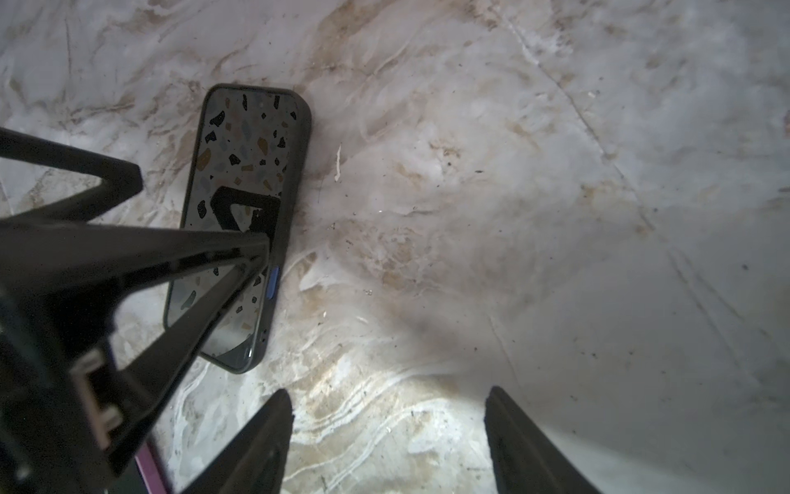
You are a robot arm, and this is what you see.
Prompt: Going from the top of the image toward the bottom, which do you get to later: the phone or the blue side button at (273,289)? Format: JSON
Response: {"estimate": "the blue side button"}

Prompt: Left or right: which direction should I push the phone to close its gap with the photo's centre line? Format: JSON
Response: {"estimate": "right"}

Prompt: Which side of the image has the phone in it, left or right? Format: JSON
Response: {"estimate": "left"}

